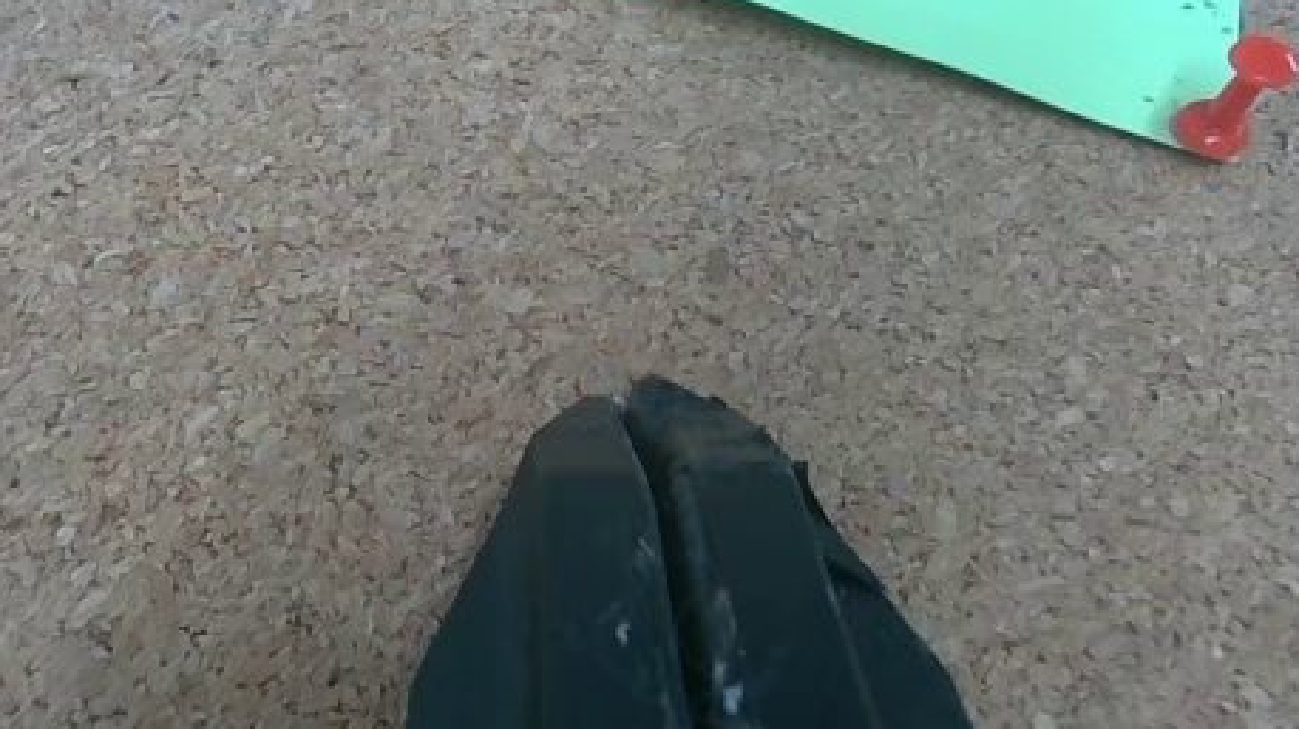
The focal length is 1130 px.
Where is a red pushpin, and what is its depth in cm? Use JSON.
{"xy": [1212, 129], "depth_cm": 12.7}
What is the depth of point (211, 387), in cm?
10.9
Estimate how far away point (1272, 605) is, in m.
0.102
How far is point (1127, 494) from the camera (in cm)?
10.7
